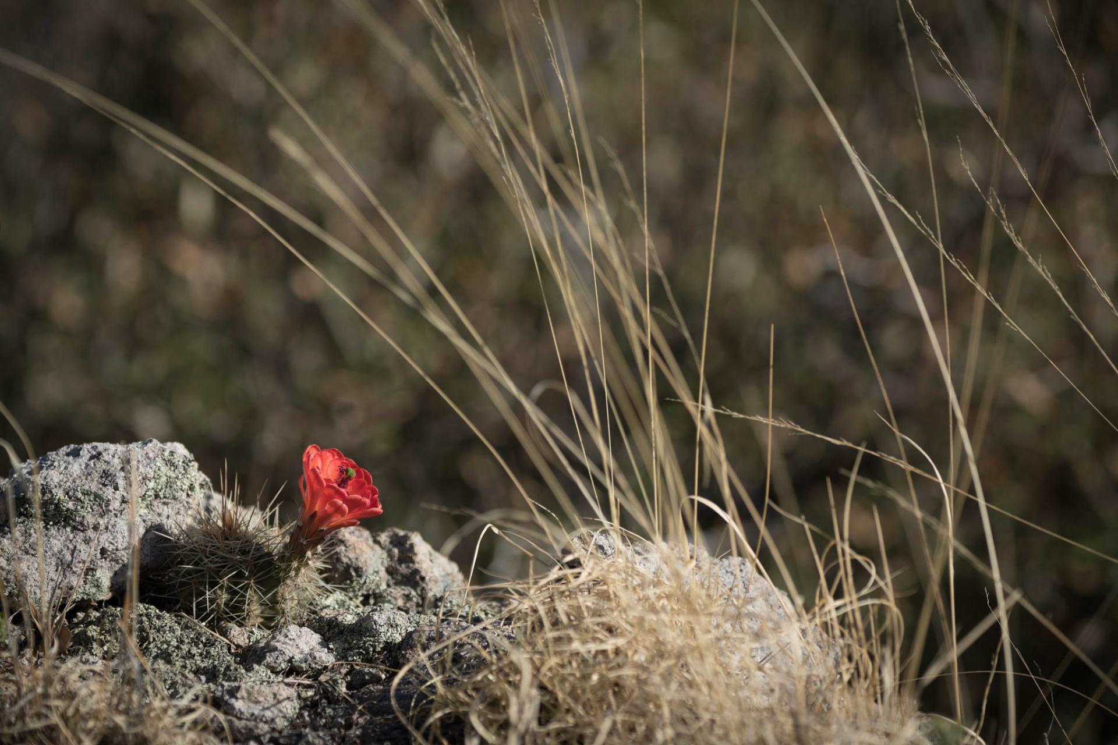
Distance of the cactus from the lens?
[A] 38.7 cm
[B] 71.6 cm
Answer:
B
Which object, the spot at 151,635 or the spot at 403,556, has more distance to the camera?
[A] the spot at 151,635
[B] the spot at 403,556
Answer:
B
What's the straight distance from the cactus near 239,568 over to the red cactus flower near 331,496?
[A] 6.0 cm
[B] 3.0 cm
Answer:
A
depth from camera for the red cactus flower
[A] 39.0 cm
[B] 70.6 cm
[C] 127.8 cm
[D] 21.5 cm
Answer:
B
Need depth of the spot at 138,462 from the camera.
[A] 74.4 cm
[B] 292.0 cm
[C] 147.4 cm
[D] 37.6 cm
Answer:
A
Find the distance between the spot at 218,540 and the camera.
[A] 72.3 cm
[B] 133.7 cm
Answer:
A
